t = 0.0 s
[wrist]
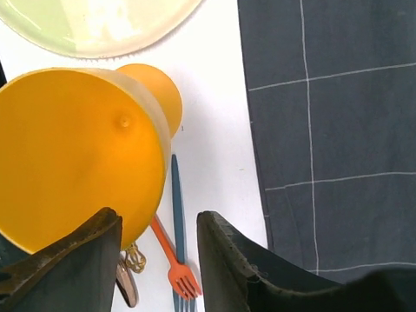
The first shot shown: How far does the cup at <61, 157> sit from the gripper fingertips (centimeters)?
Around 6.4cm.

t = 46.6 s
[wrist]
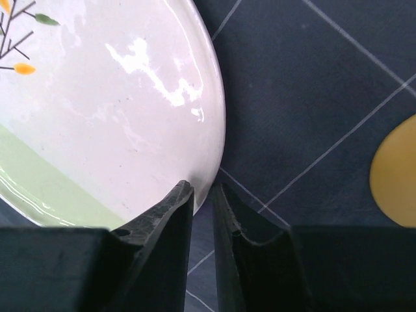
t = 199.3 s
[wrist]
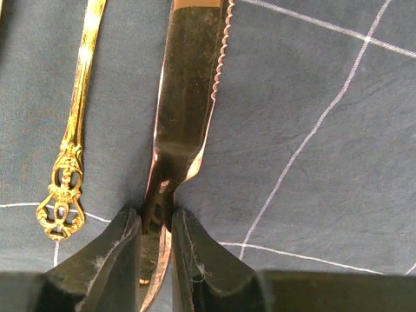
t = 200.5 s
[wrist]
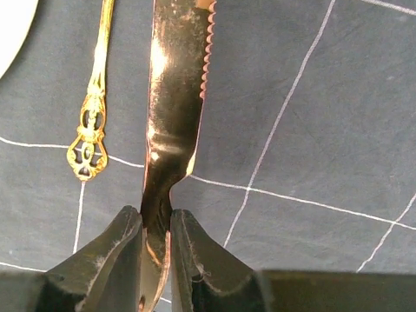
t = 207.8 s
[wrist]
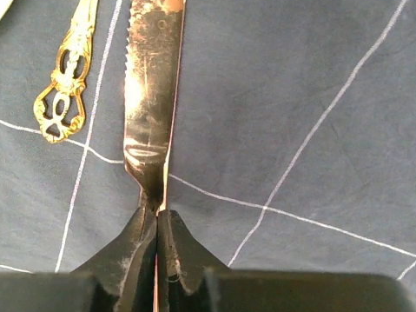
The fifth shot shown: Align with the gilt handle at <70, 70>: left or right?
Left.

